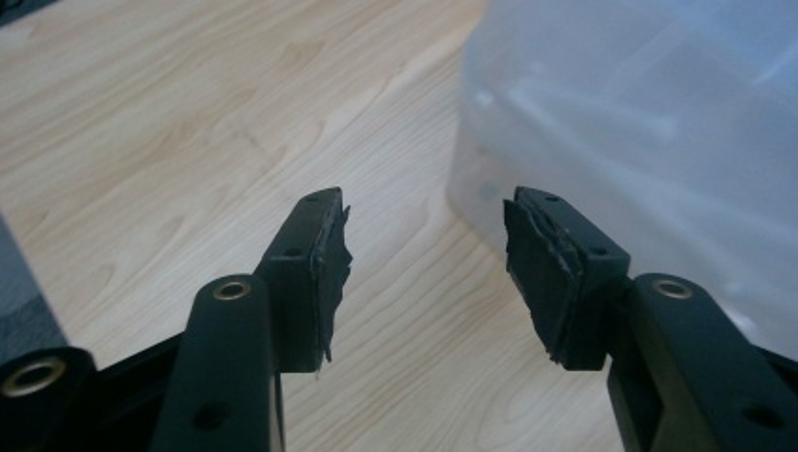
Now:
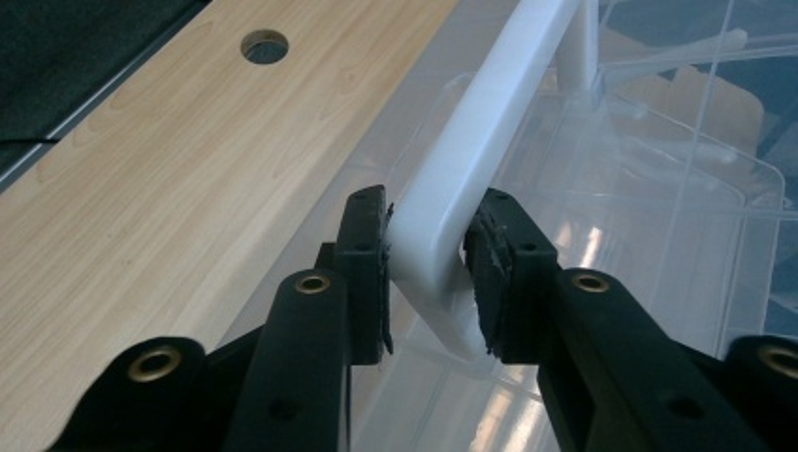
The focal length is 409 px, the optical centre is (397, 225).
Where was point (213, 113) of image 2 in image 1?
out of view
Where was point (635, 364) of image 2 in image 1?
on the gripper
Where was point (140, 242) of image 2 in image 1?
out of view
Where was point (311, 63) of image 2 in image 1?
out of view
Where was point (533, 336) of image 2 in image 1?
on the gripper
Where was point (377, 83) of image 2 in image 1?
out of view
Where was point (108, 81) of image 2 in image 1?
out of view
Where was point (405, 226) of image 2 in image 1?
moved
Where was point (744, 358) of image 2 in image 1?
on the gripper
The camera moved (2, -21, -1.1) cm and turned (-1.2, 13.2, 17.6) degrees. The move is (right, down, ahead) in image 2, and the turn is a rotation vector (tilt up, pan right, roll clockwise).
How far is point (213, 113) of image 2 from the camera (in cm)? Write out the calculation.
Same point in image 1: out of view, so can't triangulate
Depth by eye ≈ 39.0 cm
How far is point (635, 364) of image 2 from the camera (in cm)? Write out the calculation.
Same point in image 1: it moves with the camera, so can't triangulate
Depth by eye ≈ 5.6 cm
